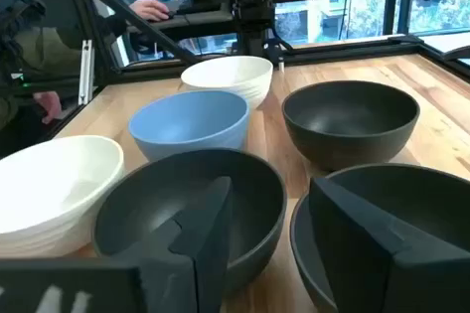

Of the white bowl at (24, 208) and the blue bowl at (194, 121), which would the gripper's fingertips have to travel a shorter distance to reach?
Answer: the white bowl
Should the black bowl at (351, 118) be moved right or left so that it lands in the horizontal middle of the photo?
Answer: left
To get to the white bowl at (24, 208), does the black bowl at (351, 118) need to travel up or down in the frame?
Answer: down
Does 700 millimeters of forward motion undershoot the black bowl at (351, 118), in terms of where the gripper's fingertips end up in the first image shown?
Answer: no
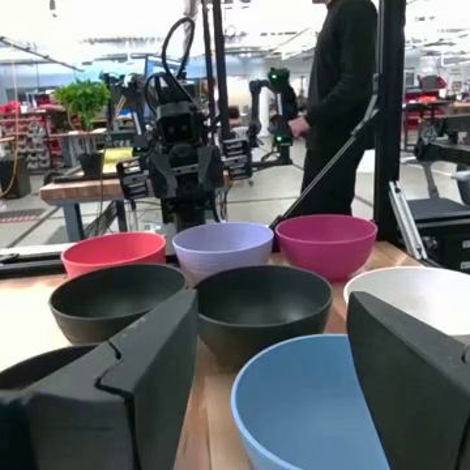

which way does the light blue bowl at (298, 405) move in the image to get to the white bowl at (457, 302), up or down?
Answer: up
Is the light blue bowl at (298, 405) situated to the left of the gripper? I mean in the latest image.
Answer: no
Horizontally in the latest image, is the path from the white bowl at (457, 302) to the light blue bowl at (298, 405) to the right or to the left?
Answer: left
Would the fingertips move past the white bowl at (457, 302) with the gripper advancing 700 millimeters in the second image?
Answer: yes
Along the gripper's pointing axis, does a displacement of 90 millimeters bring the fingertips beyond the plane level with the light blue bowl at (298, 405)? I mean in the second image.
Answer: no
